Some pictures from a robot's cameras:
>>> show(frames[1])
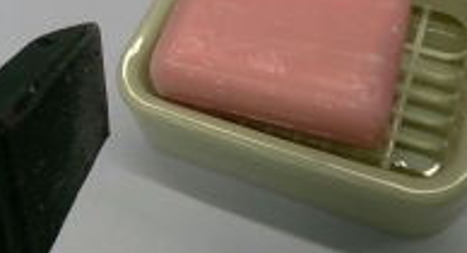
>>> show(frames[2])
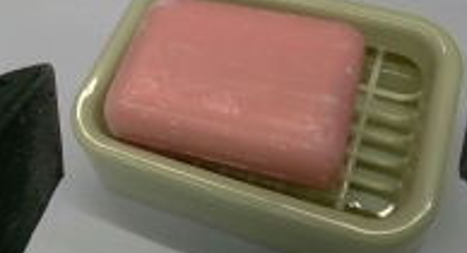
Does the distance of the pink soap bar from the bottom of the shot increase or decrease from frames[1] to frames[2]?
Decrease.
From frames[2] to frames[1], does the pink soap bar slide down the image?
No.
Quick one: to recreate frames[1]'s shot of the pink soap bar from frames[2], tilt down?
Yes.
